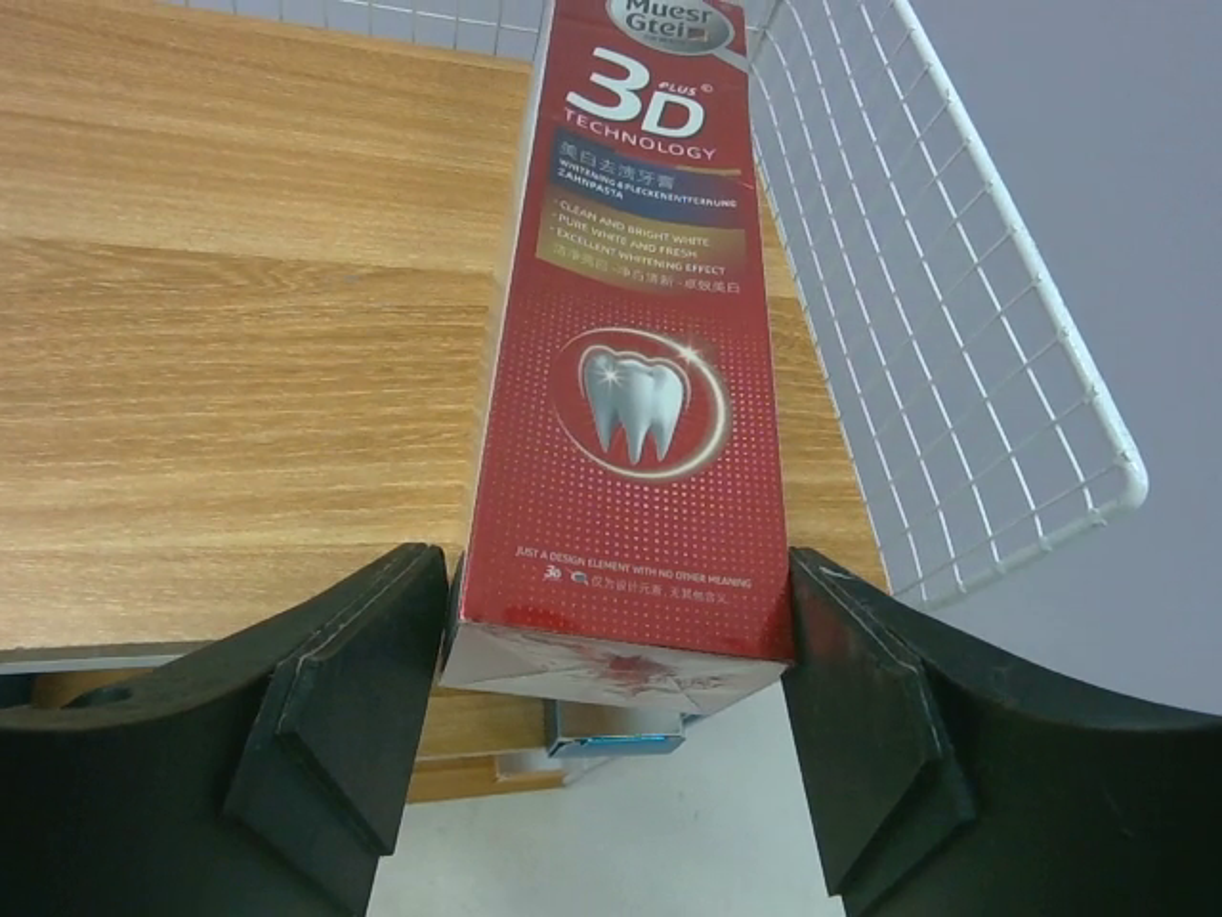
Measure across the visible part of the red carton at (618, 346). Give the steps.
Real size ≈ 5.5 cm
Edge pixels: (498, 332), (771, 365)
Size in pixels = √((771 − 498)² + (365 − 332)²) = 275 px
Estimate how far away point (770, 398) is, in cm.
14.9
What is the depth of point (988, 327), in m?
0.15
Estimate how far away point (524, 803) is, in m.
0.51
